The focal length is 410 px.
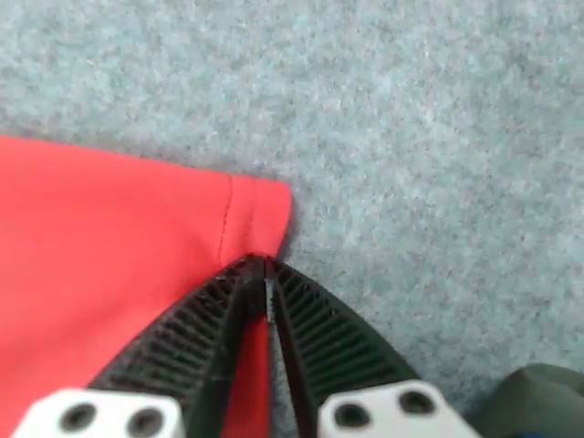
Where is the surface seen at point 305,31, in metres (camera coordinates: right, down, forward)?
(0.006, -0.055, 0.126)

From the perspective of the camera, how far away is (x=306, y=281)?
0.374 ft

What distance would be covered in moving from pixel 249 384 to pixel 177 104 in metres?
0.085

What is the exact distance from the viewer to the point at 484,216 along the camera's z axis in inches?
5.30

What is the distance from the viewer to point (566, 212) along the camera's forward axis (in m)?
0.138

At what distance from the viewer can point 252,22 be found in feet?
0.406

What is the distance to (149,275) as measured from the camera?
119mm

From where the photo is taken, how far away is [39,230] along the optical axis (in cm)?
11.5

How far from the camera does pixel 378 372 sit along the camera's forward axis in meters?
0.087

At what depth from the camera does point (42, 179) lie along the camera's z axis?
114mm

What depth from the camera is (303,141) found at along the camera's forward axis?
0.127 meters

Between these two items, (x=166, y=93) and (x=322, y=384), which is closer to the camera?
(x=322, y=384)

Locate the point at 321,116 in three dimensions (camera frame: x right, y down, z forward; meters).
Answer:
(0.011, -0.030, 0.127)

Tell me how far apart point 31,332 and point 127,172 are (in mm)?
51

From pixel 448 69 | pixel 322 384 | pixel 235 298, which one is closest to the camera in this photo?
pixel 322 384

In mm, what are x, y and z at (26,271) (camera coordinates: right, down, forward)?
(-72, 16, 114)

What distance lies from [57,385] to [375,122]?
12.0cm

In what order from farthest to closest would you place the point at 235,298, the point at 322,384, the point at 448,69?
the point at 448,69
the point at 235,298
the point at 322,384

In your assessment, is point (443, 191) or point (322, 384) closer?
point (322, 384)

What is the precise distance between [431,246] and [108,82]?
4.33 inches

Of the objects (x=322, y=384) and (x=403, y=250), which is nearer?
(x=322, y=384)

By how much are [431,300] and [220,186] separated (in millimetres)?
76
